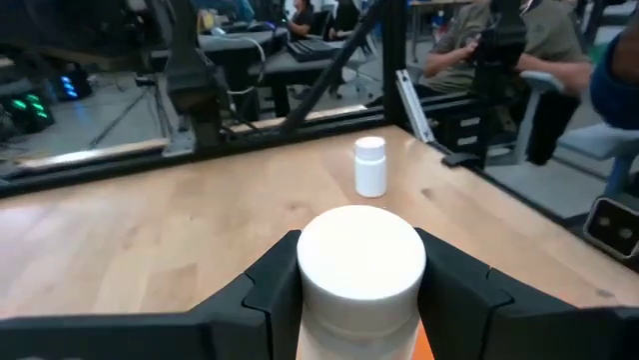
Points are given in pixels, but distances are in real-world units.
Operator: Length of the straight line joining point column 538, row 240 and point column 207, row 258?
Robot: Roughly 0.343 m in a straight line.
Operator: The cap located at column 361, row 262 — depth?
Robot: Roughly 0.084 m from the viewpoint.
Operator: point column 217, row 150 vs point column 218, row 230, which is further away
Robot: That's point column 217, row 150.
Operator: I want to know how far point column 538, row 240 is from the camera.
Robot: Estimated at 0.323 m.
Operator: Say the depth of point column 433, row 78.
Robot: It's 1.483 m away.
Operator: In terms of depth, which comes first from the camera: point column 194, row 251 or point column 465, row 184?
Robot: Point column 194, row 251, by the look of it.
Operator: Straight-line distance, point column 194, row 251 to the cap located at column 361, row 262?
Robot: Roughly 0.317 m in a straight line.
Operator: Please report the distance between the lens and point column 207, row 258.
Robot: Depth: 0.345 m.
